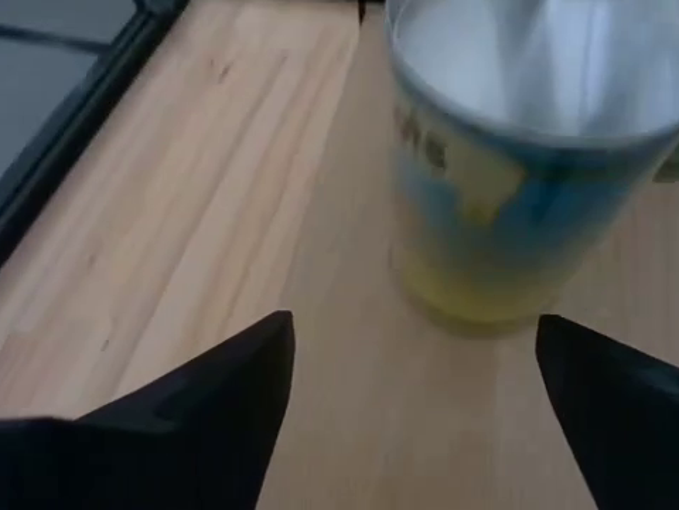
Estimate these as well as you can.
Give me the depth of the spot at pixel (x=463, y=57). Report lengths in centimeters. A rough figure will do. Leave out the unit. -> 9
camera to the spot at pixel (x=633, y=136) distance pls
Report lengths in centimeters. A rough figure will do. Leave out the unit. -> 9
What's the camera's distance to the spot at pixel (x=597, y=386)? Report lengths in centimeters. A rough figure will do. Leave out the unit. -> 8
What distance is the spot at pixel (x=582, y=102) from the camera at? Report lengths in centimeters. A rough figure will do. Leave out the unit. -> 9
